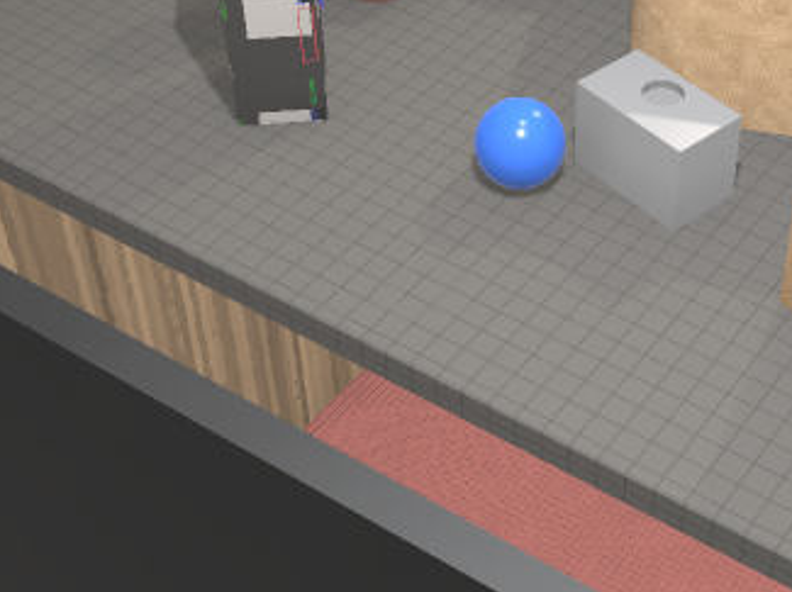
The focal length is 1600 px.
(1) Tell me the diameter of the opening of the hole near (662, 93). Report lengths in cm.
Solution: 3 cm
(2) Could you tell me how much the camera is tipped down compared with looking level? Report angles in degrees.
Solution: 45°
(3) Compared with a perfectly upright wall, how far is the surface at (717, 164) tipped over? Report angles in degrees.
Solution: 0°
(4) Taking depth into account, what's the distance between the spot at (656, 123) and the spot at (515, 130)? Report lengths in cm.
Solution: 10 cm
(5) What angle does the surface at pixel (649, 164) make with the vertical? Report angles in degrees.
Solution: 0°
